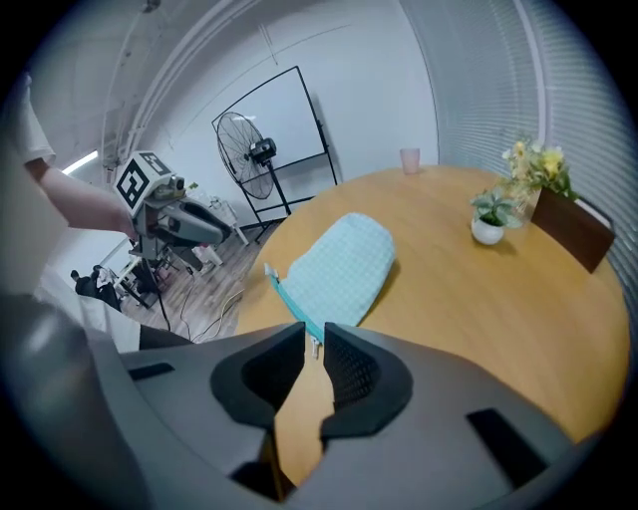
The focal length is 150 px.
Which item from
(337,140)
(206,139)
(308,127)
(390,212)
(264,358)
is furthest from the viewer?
(206,139)

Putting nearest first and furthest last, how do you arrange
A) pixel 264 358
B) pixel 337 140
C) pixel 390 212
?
1. pixel 264 358
2. pixel 390 212
3. pixel 337 140

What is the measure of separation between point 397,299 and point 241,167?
1579 mm

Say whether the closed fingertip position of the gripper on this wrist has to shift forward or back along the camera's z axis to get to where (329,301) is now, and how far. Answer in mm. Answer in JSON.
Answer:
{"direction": "forward", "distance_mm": 112}

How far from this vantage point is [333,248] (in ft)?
0.81

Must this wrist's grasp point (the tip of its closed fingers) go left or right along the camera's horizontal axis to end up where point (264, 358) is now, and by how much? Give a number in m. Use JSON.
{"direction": "left", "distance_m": 0.020}

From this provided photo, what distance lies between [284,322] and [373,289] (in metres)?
0.14

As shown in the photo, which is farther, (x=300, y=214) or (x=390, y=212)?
(x=300, y=214)

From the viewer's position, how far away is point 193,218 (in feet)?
0.62

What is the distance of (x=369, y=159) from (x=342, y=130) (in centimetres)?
46.9

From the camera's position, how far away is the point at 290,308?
0.766 feet

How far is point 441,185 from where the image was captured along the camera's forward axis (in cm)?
38.9

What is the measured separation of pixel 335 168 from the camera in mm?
1811

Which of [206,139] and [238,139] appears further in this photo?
[206,139]

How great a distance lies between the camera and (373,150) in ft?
5.00

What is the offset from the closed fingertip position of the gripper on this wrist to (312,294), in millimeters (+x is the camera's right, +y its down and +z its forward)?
(-1, 15, 127)

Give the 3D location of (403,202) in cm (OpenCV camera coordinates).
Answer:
(23.7, -13.6, 37.4)

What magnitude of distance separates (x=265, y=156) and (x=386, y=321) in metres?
1.43

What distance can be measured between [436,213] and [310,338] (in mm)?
372

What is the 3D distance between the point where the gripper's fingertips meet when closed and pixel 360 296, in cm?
12.0

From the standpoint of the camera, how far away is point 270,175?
136.8 cm

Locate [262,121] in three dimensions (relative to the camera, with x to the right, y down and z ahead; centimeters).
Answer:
(-61.2, -145.7, 131.2)

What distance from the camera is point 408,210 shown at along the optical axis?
33.9 centimetres

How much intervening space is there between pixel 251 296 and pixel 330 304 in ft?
0.56

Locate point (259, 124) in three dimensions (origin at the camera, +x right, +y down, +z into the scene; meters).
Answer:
(-0.653, -1.442, 1.337)

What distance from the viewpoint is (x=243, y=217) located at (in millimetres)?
2807

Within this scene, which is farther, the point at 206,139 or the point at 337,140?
the point at 206,139
